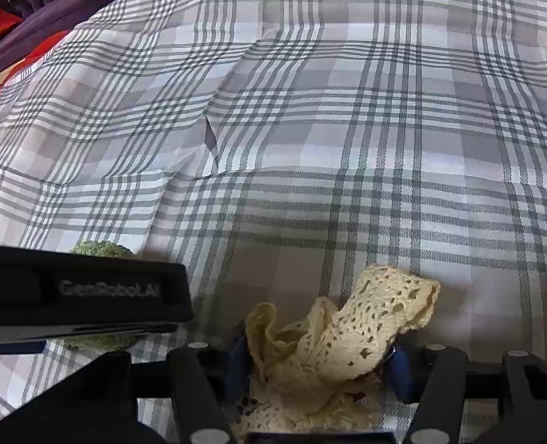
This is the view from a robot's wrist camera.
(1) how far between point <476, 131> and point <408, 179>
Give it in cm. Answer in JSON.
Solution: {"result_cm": 6.4}
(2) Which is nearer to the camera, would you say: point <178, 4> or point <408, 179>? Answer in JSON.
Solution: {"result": "point <408, 179>"}
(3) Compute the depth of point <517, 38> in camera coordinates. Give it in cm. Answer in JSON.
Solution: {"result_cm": 27.0}
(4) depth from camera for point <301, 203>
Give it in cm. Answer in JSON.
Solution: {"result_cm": 19.9}
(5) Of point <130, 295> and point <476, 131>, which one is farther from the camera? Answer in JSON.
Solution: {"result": "point <476, 131>"}
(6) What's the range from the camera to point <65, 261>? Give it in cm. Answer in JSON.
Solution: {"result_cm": 8.8}
